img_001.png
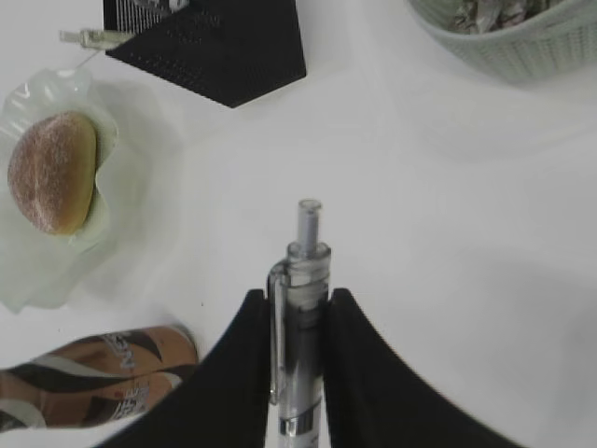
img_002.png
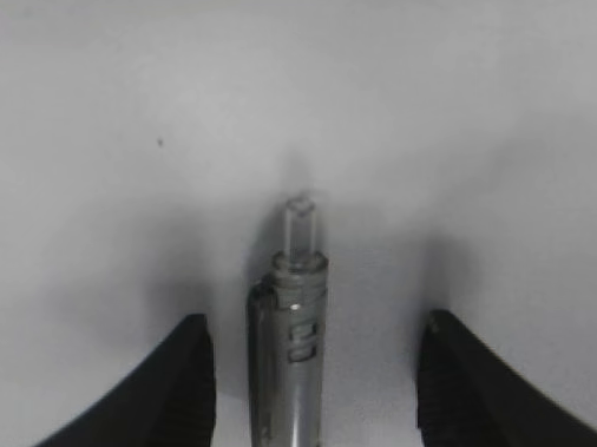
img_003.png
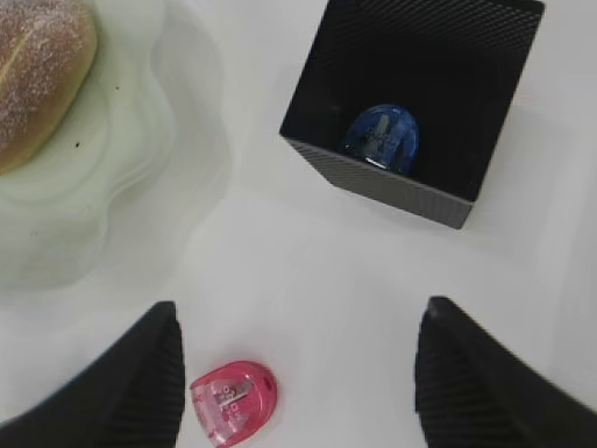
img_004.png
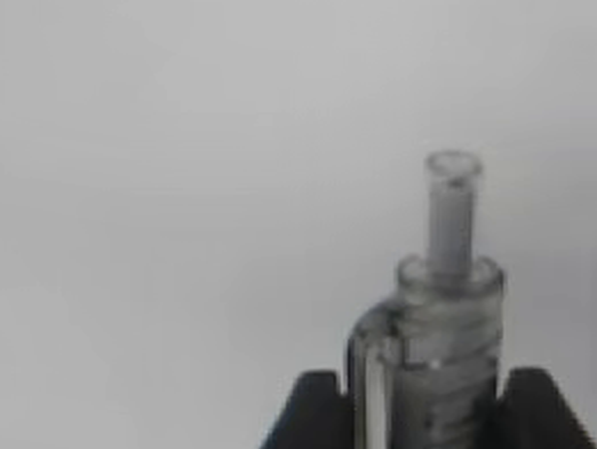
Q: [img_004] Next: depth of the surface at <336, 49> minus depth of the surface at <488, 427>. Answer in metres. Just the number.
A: 0.053
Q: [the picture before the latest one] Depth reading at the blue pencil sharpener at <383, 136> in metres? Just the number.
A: 0.276
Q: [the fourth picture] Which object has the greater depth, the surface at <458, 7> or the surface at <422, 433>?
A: surface at <458, 7>
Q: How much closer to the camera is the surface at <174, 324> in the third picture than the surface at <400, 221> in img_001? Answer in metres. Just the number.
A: 0.163
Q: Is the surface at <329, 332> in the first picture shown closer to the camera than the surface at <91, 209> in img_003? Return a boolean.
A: True
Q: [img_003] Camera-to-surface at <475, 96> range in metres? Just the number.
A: 0.273
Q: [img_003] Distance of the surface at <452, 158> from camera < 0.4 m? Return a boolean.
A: True
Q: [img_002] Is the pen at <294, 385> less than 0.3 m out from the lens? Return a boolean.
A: True
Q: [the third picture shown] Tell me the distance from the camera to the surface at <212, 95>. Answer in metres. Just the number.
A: 0.323
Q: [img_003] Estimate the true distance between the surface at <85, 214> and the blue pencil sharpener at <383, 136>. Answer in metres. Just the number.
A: 0.178
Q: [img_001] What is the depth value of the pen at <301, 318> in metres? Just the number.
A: 0.109
